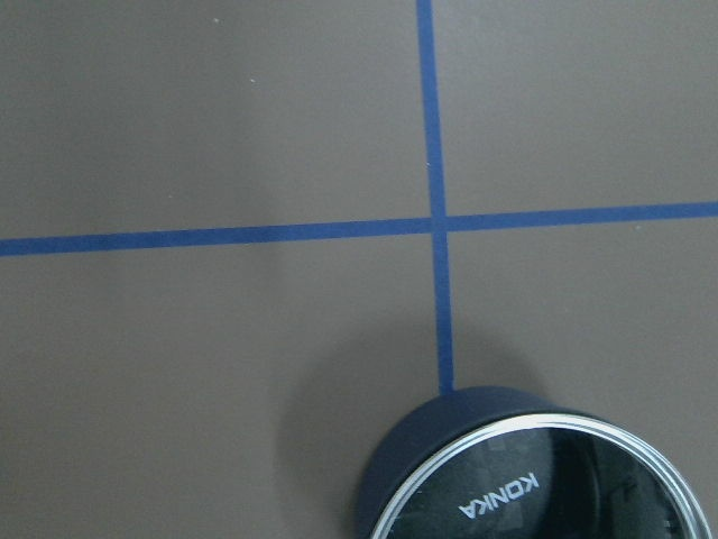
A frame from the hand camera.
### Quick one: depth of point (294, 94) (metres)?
0.33

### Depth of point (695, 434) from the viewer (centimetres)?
35

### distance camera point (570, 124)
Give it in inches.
13

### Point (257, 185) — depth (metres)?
0.32

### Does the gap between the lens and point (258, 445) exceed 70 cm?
No.

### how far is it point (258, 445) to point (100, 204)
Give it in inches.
7

